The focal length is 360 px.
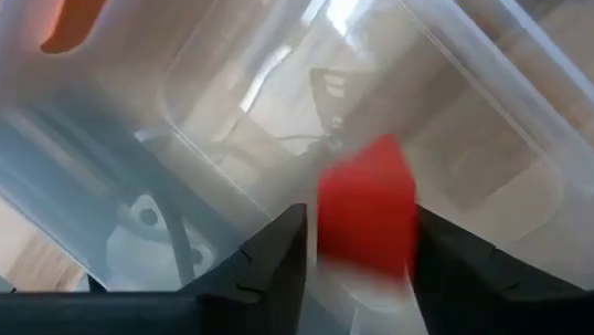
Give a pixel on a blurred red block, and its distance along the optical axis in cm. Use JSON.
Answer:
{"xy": [367, 210], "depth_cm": 9.0}

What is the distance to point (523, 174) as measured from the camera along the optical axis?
15.1 cm

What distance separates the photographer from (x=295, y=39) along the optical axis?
0.521ft

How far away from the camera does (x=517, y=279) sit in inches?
2.34

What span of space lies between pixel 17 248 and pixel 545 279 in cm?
31.8

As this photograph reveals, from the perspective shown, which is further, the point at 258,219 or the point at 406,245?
the point at 258,219

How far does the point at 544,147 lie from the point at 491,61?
0.044 meters

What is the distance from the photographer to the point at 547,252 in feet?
0.530

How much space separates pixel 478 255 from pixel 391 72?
10.1cm

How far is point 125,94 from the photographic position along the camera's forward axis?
0.191 metres

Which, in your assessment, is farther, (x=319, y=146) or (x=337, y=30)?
(x=319, y=146)

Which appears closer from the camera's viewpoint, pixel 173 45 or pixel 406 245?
pixel 406 245

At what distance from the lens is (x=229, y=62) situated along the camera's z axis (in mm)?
173

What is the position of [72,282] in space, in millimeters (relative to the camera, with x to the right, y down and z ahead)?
(-157, 80, 262)

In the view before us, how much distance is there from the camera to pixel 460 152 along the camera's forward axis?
0.156 metres

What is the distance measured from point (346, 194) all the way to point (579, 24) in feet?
0.370

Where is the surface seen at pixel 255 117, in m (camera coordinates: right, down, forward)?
(-0.020, -0.025, 0.181)

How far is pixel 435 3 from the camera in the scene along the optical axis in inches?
5.32
